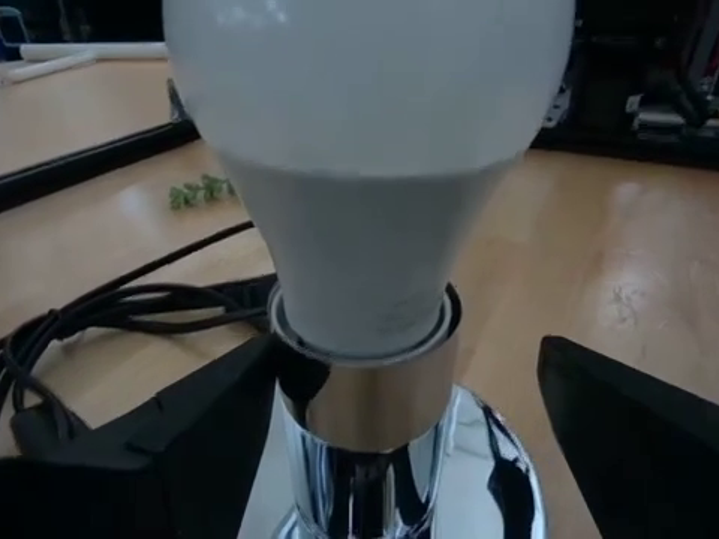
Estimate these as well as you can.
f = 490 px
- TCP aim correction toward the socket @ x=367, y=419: 1 centimeter left, 0 centimeters down
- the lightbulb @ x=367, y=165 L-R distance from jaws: 1 centimeter left
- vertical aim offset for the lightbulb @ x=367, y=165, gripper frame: 5 centimeters up
